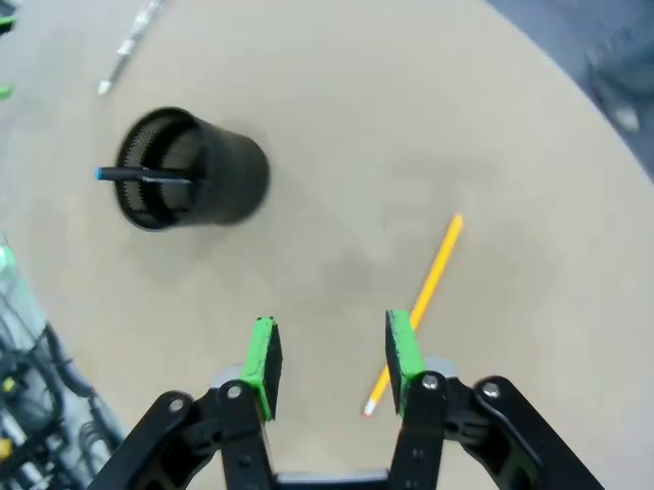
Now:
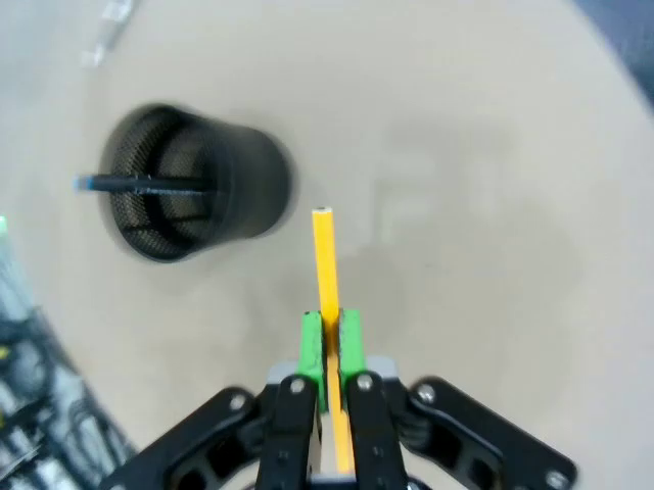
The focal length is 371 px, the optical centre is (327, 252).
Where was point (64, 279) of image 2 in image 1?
[74, 287]
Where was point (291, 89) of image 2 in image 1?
[266, 97]
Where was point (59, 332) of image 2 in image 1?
[70, 340]
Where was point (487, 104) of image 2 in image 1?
[425, 90]
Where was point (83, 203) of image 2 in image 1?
[91, 215]
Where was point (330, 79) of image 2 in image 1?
[296, 86]
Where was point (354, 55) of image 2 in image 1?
[313, 65]
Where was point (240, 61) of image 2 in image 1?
[223, 80]
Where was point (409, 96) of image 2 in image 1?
[360, 92]
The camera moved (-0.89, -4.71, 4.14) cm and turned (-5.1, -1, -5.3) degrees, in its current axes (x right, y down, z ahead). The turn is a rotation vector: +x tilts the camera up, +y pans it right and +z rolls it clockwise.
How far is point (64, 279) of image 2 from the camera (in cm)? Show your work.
In image 1: (74, 287)
Lens distortion: too large to triangulate
Depth by eye ~ 32.7 cm
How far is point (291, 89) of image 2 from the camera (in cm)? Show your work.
In image 1: (266, 97)
Lens distortion: too large to triangulate
Depth by eye ~ 23.3 cm
